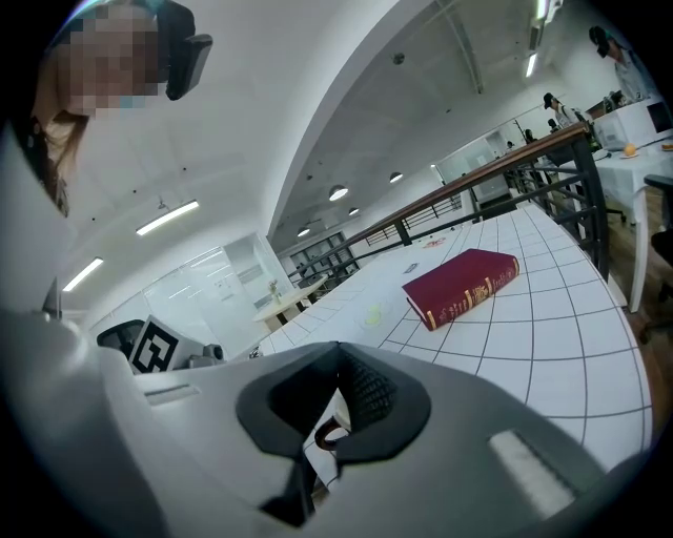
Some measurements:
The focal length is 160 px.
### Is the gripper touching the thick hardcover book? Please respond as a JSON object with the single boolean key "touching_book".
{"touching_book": false}

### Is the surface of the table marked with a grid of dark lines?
Yes, the white table surface is marked with a grid of dark lines.

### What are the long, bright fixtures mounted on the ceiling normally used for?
Lighting the room

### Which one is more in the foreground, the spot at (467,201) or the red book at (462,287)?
The red book at (462,287).

